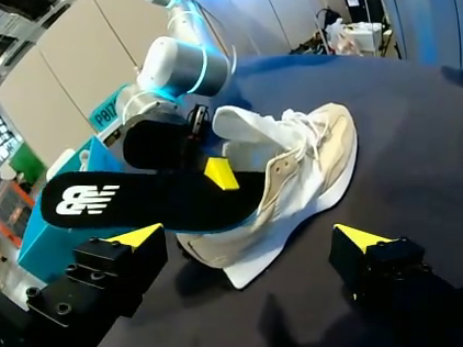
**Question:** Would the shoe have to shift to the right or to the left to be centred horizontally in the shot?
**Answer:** Left

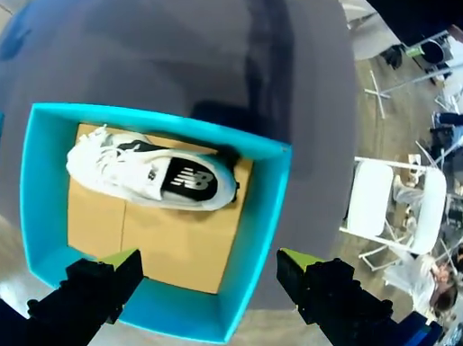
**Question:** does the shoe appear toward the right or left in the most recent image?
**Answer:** Left

